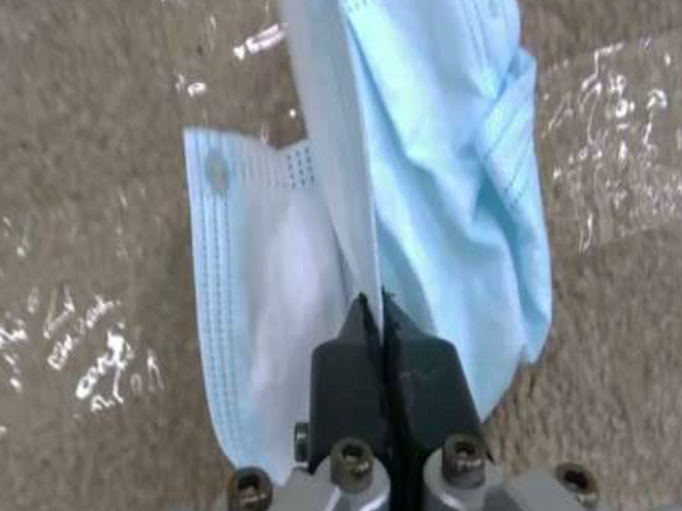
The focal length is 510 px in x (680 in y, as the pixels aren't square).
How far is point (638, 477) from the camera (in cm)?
16.0
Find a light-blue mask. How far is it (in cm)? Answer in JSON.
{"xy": [427, 209], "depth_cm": 14.4}
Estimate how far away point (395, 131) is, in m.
0.140
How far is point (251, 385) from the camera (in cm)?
13.9
